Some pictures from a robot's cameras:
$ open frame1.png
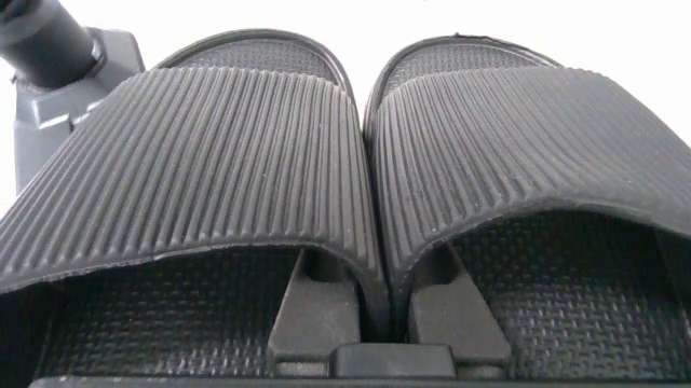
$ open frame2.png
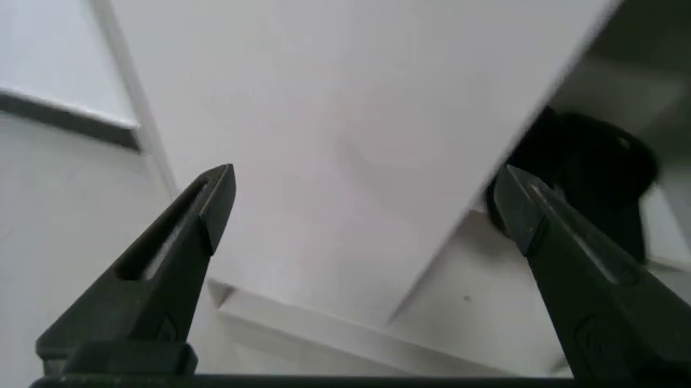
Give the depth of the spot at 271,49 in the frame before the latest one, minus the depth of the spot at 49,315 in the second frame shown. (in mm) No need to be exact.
-420mm
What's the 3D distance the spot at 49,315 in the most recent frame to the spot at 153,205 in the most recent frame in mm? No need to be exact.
237mm
